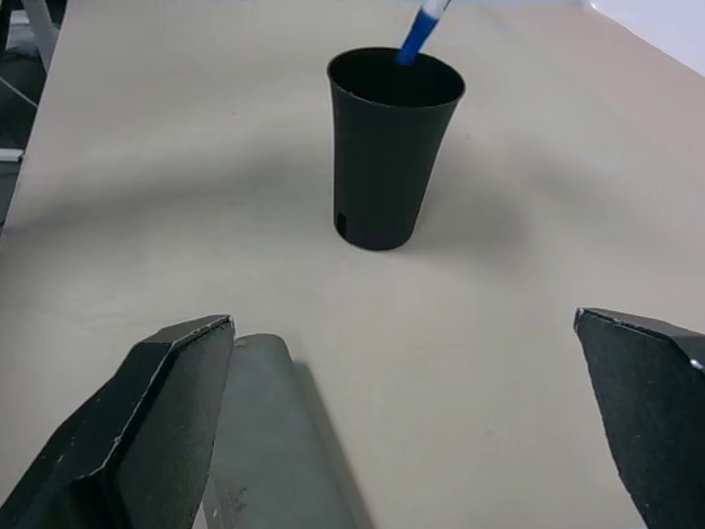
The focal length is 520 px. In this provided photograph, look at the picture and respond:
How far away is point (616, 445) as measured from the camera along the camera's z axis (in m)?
0.089

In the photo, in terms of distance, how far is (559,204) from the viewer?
41.6 centimetres

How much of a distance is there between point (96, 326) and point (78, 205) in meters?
0.114

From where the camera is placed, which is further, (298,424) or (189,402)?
(298,424)

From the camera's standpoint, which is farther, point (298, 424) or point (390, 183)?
point (390, 183)

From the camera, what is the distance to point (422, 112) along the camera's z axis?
0.909 feet

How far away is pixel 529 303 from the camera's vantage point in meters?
0.336

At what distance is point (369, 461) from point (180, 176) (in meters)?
0.258

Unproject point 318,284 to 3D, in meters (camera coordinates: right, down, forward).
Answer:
(-0.022, 0.013, 0.328)

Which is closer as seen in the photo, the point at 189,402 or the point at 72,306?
the point at 189,402

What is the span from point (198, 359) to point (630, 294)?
34.1cm

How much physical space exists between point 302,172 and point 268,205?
0.159 feet

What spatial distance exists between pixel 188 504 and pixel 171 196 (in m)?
0.327

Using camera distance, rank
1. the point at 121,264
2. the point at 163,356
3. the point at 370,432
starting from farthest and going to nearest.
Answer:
1. the point at 121,264
2. the point at 370,432
3. the point at 163,356

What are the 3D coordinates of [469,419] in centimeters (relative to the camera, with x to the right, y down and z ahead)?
(6.1, 8.2, 27.2)

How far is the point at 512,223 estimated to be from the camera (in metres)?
0.390

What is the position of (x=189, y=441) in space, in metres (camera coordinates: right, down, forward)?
(-0.025, 0.027, 0.078)

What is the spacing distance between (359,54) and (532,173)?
20.2 cm

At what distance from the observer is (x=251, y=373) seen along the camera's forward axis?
24.5cm

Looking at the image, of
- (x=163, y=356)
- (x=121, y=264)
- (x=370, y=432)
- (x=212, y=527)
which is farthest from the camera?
(x=121, y=264)

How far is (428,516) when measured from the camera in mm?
233

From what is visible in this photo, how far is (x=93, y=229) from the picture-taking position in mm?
343

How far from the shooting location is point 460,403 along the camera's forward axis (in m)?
0.279
